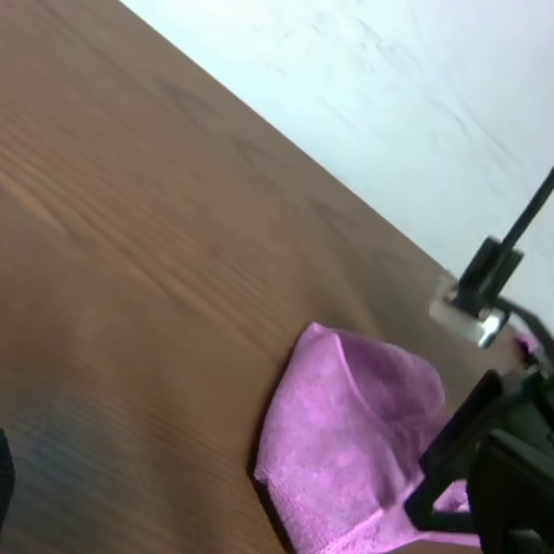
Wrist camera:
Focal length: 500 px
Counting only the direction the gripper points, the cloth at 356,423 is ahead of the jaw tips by 16.9 centimeters.
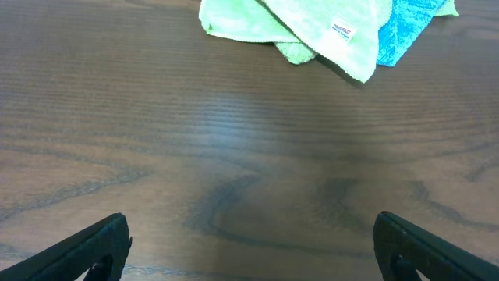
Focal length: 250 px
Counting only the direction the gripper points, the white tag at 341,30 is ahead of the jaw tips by 16.2 centimeters.
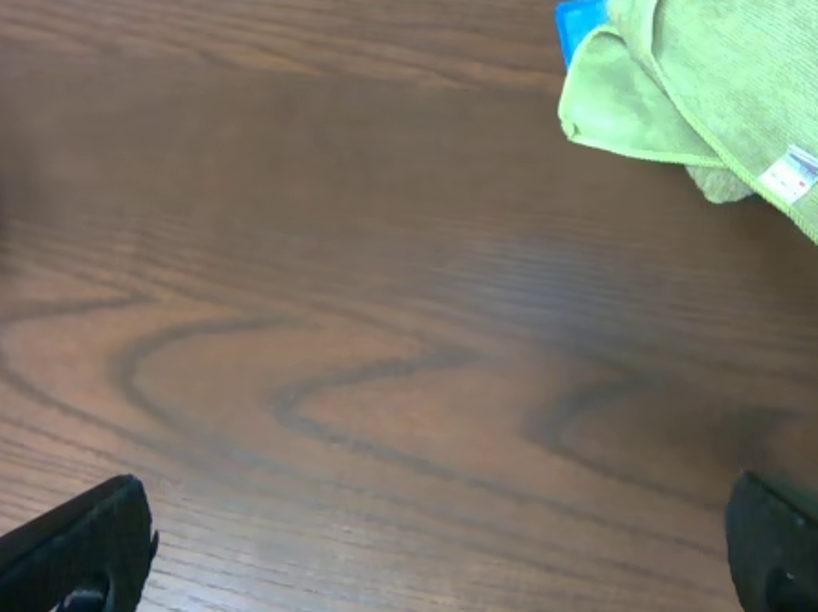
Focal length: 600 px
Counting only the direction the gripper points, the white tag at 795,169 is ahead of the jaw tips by 23.0 centimeters.
